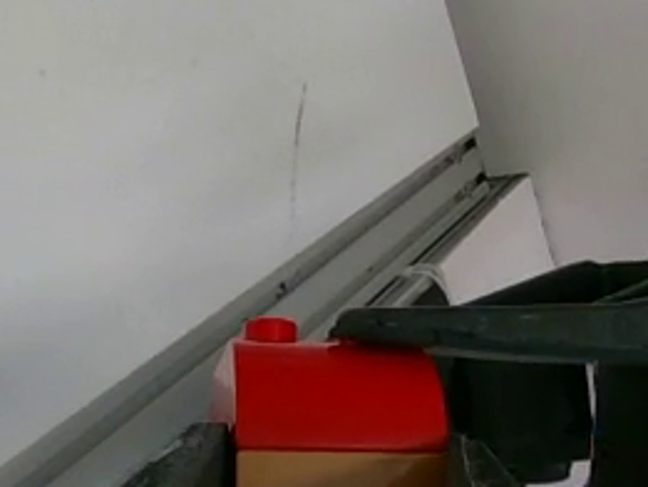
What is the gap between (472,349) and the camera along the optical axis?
15.5 centimetres

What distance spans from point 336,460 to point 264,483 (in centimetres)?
1.1

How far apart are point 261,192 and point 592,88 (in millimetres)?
343

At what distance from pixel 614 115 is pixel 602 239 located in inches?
4.15

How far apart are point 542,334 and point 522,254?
65.5cm

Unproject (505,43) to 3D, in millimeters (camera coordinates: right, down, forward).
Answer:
(146, -159, 795)

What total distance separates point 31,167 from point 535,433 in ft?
0.923

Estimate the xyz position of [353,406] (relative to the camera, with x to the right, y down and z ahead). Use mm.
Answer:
(5, 24, 144)

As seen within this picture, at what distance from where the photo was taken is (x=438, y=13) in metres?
0.752

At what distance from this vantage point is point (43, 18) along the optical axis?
17.42 inches

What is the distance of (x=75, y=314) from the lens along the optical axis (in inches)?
16.96

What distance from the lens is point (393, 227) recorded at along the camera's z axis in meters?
0.672

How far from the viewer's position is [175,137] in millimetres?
499

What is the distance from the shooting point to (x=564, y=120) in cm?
79.0

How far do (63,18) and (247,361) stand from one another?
1.123 feet

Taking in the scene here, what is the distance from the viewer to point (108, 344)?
0.442 m

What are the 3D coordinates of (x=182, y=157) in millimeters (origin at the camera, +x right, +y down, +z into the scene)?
(-70, -42, 500)

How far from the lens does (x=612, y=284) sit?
19.8 centimetres
